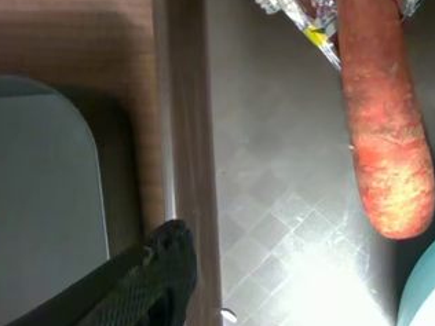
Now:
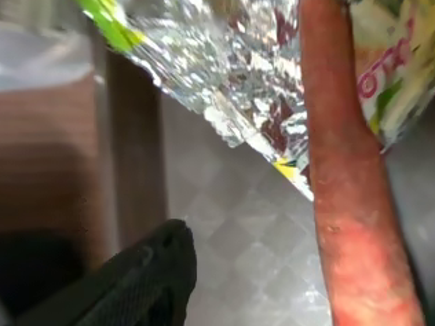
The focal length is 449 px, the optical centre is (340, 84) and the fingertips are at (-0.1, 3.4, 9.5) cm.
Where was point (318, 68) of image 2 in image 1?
out of view
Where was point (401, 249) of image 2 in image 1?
[415, 103]
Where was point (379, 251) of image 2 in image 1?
[398, 95]
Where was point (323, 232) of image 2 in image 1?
[350, 82]
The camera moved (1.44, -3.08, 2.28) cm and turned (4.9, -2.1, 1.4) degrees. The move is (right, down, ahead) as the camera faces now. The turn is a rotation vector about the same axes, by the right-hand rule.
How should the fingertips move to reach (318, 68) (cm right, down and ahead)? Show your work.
Match in image 1: out of view, so can't triangulate
Depth ≈ 13.0 cm
Right of the camera = (x - centre x) × depth / focal length = (318 - 340) × 13.0 / 449 = -0.6 cm
Down from the camera = (y - centre y) × depth / focal length = (68 - 84) × 13.0 / 449 = -0.5 cm
Offset = (right, down, depth) - fingertips = (-0.6, -0.5, 13.0) - (-0.1, 3.4, 9.5) = (-0.5, -3.9, 3.5) cm
Would closing now pinch that exact spot? no
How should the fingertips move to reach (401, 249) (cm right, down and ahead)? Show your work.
Match in image 1: (415, 103)
Lens distortion: small
Without the rotation = (415, 103) rotated by (-4.9, 2.1, -1.4) degrees = (434, 140)
Shift in y = 140 - 249 = -109 px
Pixels from centre = 140 - 84 = 56 px
Depth = (focal length × move down - pixels from centre × move ahead) / shift = (449 × (-3.08) - 56 × 2.28) / (-109) = (-1382.92 - 127.68) / (-109) = -1510.6 / (-109) = 13.9 cm
Right of the camera = (x - centre x) × depth / focal length = (401 - 340) × 13.9 / 449 = 1.9 cm
Down from the camera = (y - centre y) × depth / focal length = (249 - 84) × 13.9 / 449 = 5.1 cm
Offset = (right, down, depth) - fingertips = (1.9, 5.1, 13.9) - (-0.1, 3.4, 9.5) = (2.0, 1.7, 4.4) cm
Would closing now pinch that exact spot? no
